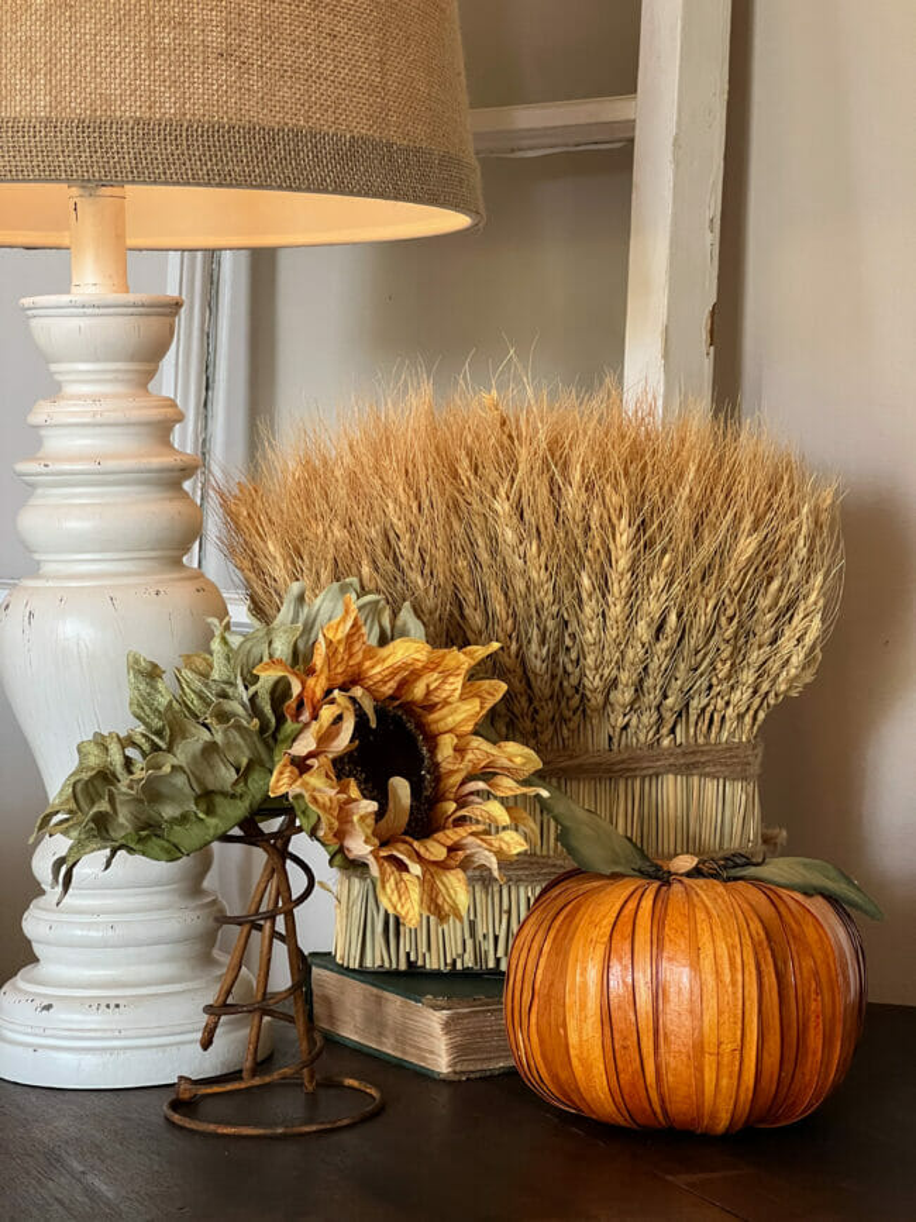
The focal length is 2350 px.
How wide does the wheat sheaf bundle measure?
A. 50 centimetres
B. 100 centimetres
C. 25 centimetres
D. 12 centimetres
C
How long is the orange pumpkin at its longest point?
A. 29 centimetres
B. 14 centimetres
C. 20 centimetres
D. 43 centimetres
B
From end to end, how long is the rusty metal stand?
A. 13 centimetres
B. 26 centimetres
A
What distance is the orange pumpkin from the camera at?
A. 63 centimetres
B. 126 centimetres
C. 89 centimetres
C
